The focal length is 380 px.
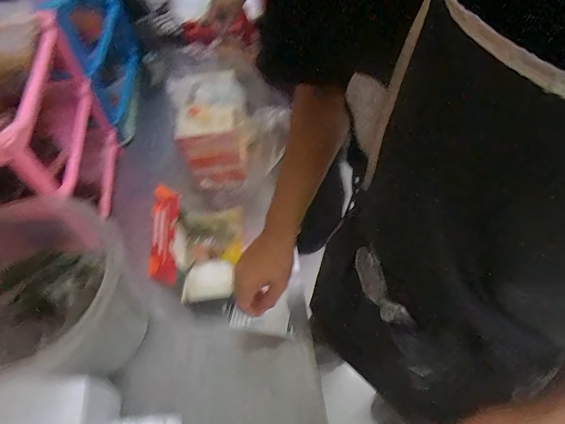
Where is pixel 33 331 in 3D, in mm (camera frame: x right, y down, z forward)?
(-411, 196, 611)

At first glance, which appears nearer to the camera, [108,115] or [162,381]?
[162,381]

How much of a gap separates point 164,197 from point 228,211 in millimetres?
142

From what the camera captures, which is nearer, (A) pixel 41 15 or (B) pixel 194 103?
(A) pixel 41 15

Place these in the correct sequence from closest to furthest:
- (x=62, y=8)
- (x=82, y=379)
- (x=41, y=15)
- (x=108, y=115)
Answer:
(x=82, y=379) < (x=41, y=15) < (x=62, y=8) < (x=108, y=115)

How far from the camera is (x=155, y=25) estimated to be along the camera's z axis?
3.397 feet

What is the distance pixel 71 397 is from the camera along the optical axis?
48.2cm

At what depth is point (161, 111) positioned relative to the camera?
37.23 inches

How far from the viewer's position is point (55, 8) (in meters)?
0.638

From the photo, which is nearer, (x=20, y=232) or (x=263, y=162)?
(x=20, y=232)

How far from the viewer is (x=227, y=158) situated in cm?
73.5

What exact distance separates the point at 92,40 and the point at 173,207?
0.445m

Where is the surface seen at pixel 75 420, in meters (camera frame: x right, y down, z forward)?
(-0.262, 0.264, 0.472)

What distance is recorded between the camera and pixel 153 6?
1.047 meters

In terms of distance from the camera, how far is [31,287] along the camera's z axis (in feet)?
1.979

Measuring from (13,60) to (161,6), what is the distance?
58.7 centimetres

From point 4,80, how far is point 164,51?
1.353 feet

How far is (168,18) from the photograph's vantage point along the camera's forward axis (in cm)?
107.1

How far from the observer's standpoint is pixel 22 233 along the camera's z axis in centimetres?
59.9

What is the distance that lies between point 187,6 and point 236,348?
97.7 centimetres

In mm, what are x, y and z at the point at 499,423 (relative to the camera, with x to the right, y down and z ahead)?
(234, 228, 413)

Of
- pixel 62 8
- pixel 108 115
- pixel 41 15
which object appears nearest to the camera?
pixel 41 15

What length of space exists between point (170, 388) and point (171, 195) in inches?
12.42
